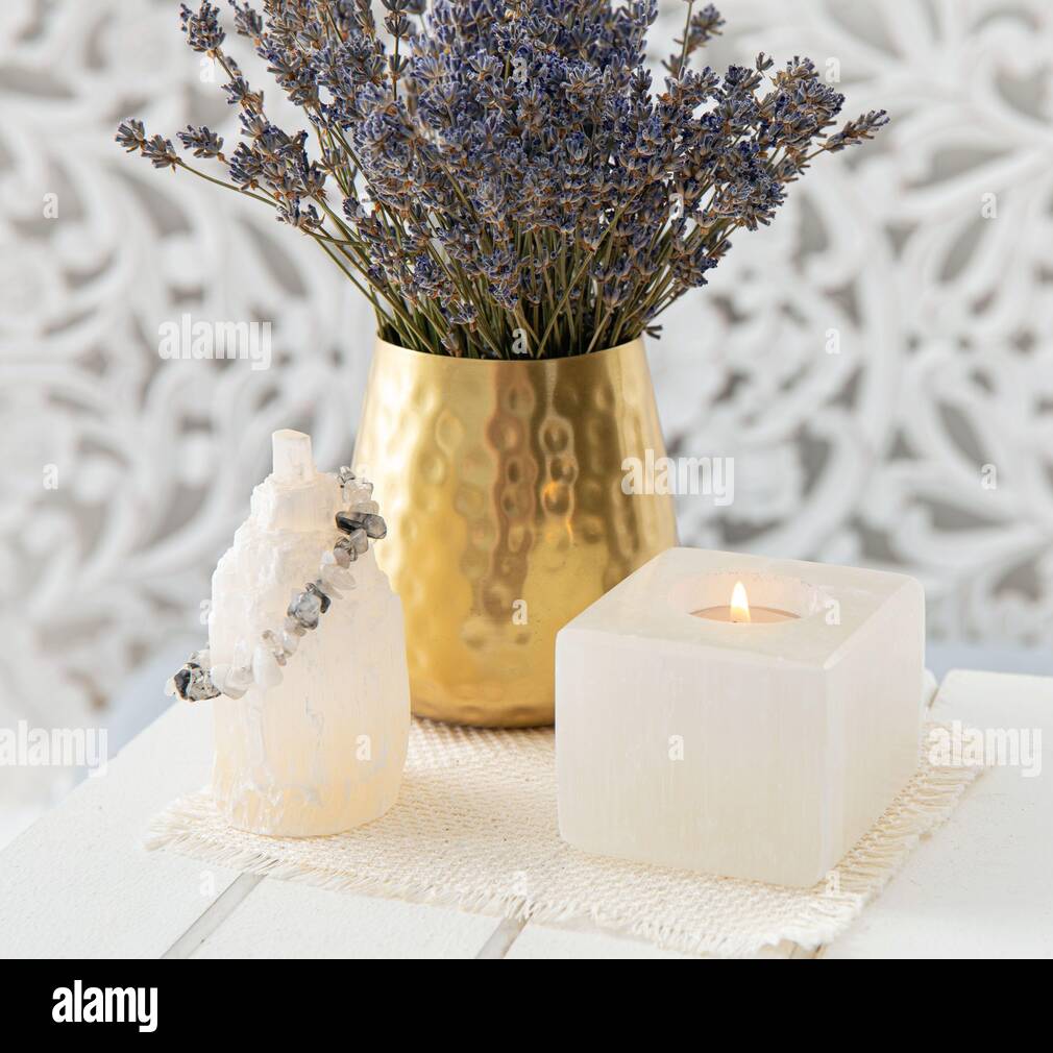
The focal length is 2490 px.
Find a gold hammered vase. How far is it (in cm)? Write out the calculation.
Pixel: (505, 514)
Edge pixels: (469, 723), (532, 360)
Span in pixels = √((532 - 469)² + (723 - 360)²) = 368 px
Real span ≈ 14.3 cm
Distance from the camera = focal length · real span / span in pixels = 2490 · 14.3 / 368 = 96.8 cm
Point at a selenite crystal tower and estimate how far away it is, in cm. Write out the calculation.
Pixel: (323, 675)
Edge pixels: (294, 432), (315, 834)
Span in pixels = √((315 - 294)² + (834 - 432)²) = 403 px
Real span ≈ 14.5 cm
Distance from the camera = focal length · real span / span in pixels = 2490 · 14.5 / 403 = 89.6 cm
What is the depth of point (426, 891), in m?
0.885
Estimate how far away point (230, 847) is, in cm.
90.9
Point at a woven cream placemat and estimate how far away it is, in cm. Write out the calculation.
Pixel: (541, 876)
Edge pixels: (154, 822), (894, 868)
Span in pixels = √((894 - 154)² + (868 - 822)²) = 741 px
Real span ≈ 26.8 cm
Distance from the camera = focal length · real span / span in pixels = 2490 · 26.8 / 741 = 90.1 cm
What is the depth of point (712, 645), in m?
0.865
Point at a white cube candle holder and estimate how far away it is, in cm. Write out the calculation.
Pixel: (737, 714)
Edge pixels: (556, 766), (922, 663)
Span in pixels = √((922 - 556)² + (766 - 663)²) = 380 px
Real span ≈ 13.4 cm
Distance from the camera = focal length · real span / span in pixels = 2490 · 13.4 / 380 = 87.8 cm
